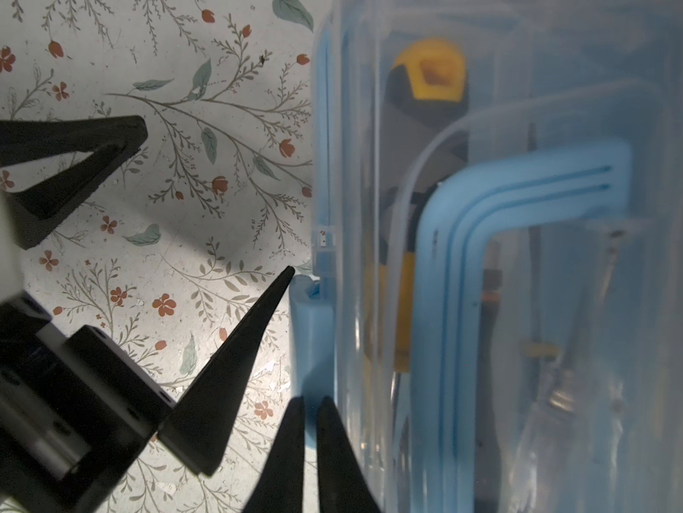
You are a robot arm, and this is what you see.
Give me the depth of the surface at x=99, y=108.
~184 mm

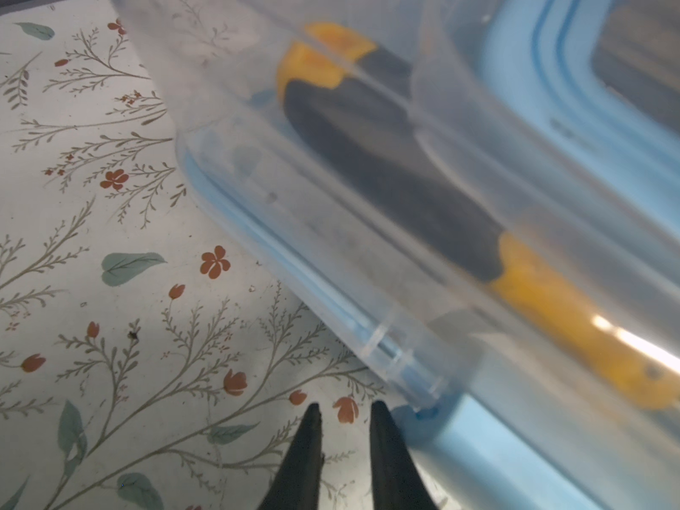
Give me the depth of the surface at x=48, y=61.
~202 mm

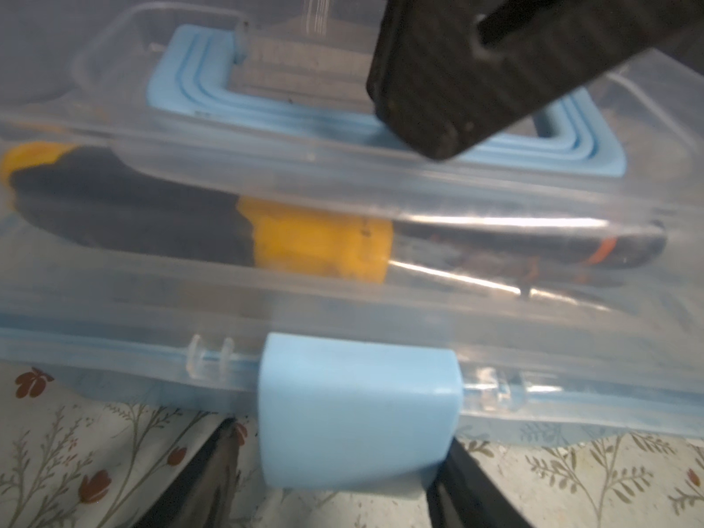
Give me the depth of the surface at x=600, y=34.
~44 mm

